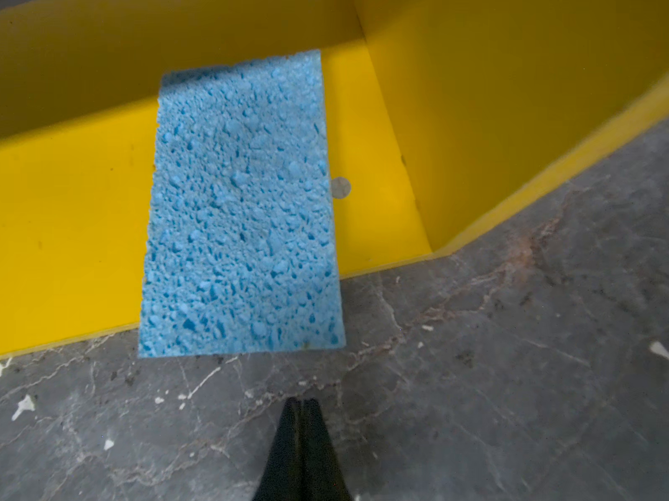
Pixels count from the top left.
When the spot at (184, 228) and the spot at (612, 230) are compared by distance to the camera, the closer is the spot at (184, 228).
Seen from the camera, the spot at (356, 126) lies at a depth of 5 in.
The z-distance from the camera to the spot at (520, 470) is 4 in.
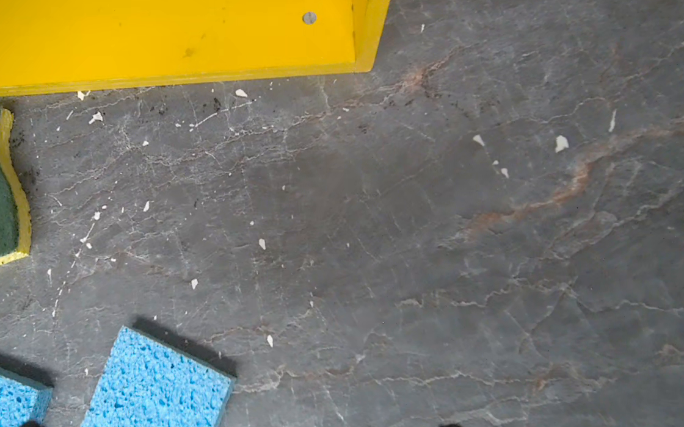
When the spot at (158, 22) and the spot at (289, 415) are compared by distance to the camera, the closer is the spot at (289, 415).
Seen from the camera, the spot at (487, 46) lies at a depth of 12 in.
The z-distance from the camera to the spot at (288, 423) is 9 in.
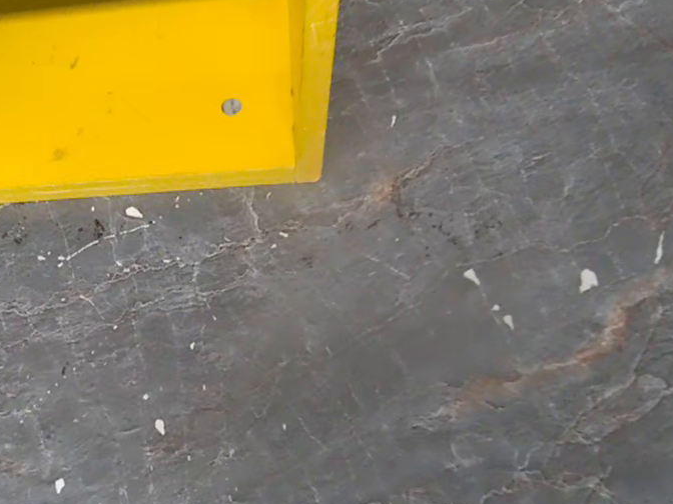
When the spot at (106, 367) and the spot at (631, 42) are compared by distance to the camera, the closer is the spot at (106, 367).
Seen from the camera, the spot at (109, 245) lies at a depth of 13 in.
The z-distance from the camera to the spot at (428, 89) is 15 in.
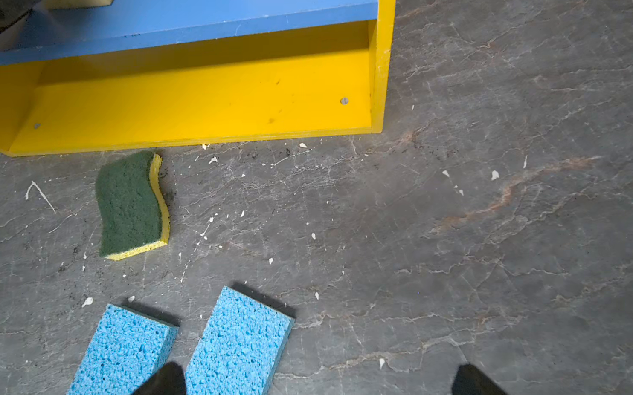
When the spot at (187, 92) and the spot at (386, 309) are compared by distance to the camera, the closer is the spot at (386, 309).
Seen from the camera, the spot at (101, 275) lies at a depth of 13 in.
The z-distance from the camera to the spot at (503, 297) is 10 in.
